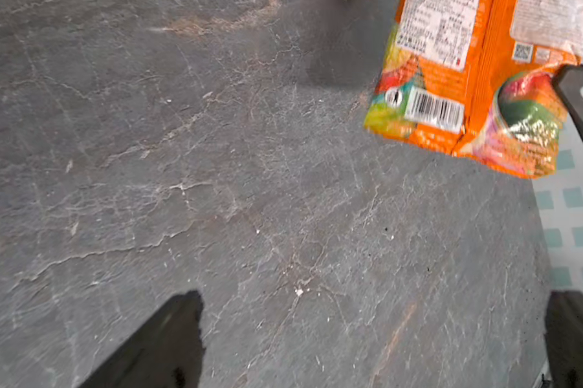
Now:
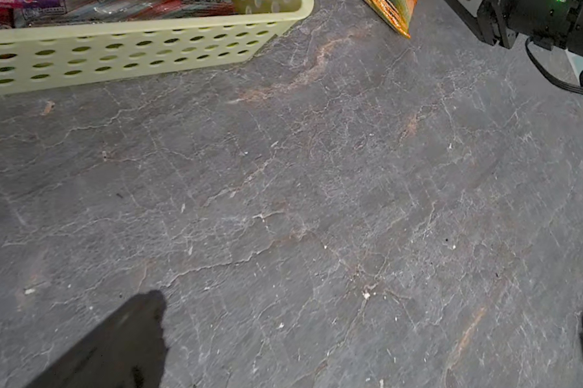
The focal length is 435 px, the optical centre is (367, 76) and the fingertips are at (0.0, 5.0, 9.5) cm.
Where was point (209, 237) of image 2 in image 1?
[105, 210]
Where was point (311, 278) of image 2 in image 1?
[237, 270]
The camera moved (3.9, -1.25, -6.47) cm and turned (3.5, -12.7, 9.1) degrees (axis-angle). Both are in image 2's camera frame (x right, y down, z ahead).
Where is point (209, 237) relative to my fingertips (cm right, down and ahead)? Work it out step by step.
In image 1: (105, 210)
Lens distortion: small
Without the rotation = (105, 210) rotated by (-3.5, 12.7, -9.1) degrees = (242, 255)
Shift in x = 242 - 209 = 33 px
Pixels from centre = 242 - 367 = -125 px
Depth = (focal length * move right - pixels from centre * move ahead) / shift = (435 * 3.9 - (-125) * (-6.47)) / 33 = (1696.5 - 808.75) / 33 = 887.75 / 33 = 26.9 cm
Right of the camera: about -9.9 cm
Down from the camera: about 9.4 cm
From the fingertips = (right, down, depth) - fingertips = (-9.9, 9.4, 26.9) - (0.0, 5.0, 9.5) = (-9.9, 4.4, 17.4) cm
Would the fingertips close on that exact spot? no
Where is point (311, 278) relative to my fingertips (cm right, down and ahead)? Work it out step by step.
In image 1: (237, 270)
Lens distortion: small
Without the rotation = (237, 270) rotated by (-3.5, 12.7, -9.1) degrees = (368, 306)
Shift in x = 368 - 311 = 57 px
Pixels from centre = 368 - 367 = 1 px
Depth = (focal length * move right - pixels from centre * move ahead) / shift = (435 * 3.9 - 1 * (-6.47)) / 57 = (1696.5 - (-6.47)) / 57 = 1702.97 / 57 = 29.9 cm
Right of the camera: about -3.9 cm
Down from the camera: about 13.1 cm
From the fingertips = (right, down, depth) - fingertips = (-3.9, 13.1, 29.9) - (0.0, 5.0, 9.5) = (-3.9, 8.1, 20.4) cm
Would the fingertips close on that exact spot? no
